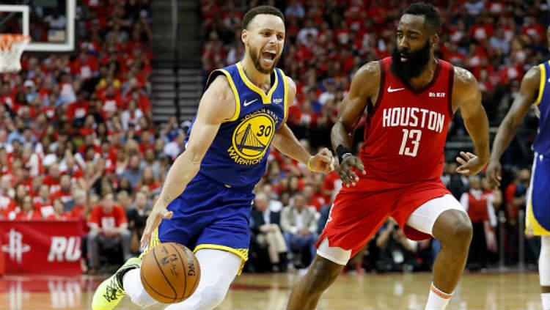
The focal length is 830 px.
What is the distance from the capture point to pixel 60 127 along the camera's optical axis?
15211mm

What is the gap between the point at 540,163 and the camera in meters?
5.99

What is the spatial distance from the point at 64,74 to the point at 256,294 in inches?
345

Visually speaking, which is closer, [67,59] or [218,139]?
[218,139]

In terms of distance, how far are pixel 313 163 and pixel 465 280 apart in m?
6.89

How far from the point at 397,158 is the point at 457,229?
0.62 meters

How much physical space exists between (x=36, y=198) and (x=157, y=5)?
882 centimetres

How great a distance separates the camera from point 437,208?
5.24 m

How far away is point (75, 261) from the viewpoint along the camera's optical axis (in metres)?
12.1

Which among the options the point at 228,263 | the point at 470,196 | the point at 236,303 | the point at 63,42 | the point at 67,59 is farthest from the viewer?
the point at 67,59

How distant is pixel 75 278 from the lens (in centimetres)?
1157

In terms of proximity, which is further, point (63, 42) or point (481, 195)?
point (481, 195)

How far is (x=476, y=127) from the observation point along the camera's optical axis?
18.3 feet

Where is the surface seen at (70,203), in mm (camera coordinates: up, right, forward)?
(-759, -3212, 12992)

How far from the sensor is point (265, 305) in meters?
8.51

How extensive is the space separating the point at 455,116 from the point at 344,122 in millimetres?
10220

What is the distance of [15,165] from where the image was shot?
525 inches

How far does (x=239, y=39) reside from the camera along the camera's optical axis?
61.1ft

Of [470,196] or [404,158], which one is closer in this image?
[404,158]

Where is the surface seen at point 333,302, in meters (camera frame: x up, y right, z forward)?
(-1.56, 0.62, 8.79)

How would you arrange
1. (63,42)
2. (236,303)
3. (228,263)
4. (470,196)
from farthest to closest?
(470,196)
(63,42)
(236,303)
(228,263)

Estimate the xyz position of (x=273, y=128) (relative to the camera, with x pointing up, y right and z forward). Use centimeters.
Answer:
(16, -1, 518)

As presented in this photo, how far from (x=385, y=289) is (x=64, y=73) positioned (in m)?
9.15
